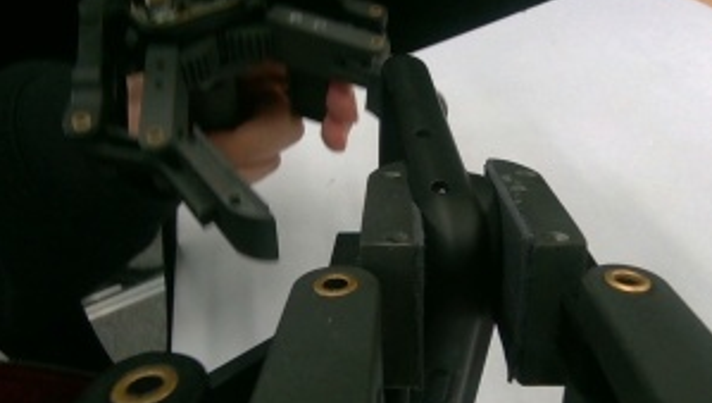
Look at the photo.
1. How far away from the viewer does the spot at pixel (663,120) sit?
350mm.
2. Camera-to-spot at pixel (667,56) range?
399mm.
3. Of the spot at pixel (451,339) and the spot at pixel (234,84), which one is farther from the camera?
The spot at pixel (234,84).
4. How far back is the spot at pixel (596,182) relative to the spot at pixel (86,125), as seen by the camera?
161mm.
